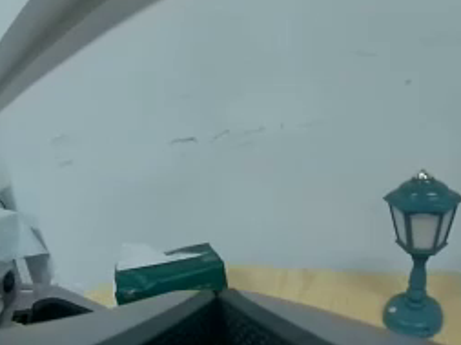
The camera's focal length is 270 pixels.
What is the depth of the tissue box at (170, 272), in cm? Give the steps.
Real size ≈ 15.0 cm
Edge pixels: (114, 281), (223, 265)
Size in pixels = sqrt((223 - 114)^2 + (281 - 265)^2) = 110 px
Distance = focal length * real size / size in pixels = 270 * 15.0 / 110 = 36.8 cm
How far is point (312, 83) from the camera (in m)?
0.447
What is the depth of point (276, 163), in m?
0.508
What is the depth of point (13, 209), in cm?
145.7
